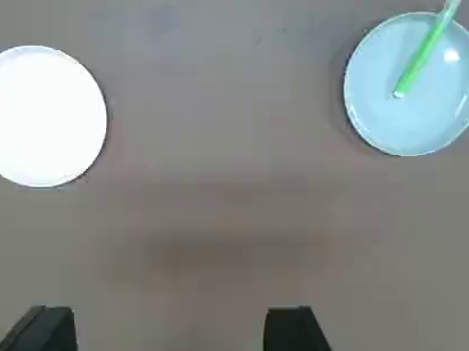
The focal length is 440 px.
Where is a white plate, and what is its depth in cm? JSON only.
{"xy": [39, 115], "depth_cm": 58.5}
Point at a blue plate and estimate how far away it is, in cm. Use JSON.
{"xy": [414, 117], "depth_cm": 59.0}
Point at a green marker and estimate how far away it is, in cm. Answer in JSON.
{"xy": [426, 49], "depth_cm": 56.4}
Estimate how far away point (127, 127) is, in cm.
59.5
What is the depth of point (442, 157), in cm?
60.6
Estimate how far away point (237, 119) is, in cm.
59.5
